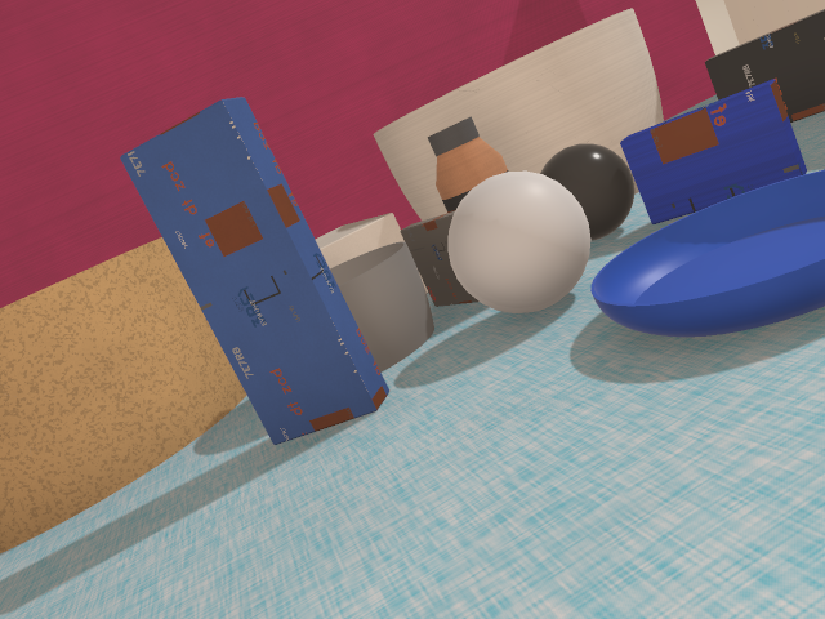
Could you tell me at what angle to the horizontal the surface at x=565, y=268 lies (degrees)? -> 63
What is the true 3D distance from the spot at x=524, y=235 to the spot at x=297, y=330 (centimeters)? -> 11
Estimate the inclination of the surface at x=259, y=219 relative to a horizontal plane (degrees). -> 90
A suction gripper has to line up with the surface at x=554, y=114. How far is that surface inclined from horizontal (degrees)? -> 86
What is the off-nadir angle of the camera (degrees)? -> 79
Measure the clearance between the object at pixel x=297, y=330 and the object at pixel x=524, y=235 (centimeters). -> 5
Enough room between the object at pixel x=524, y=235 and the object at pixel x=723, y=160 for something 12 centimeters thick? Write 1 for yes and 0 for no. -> 0
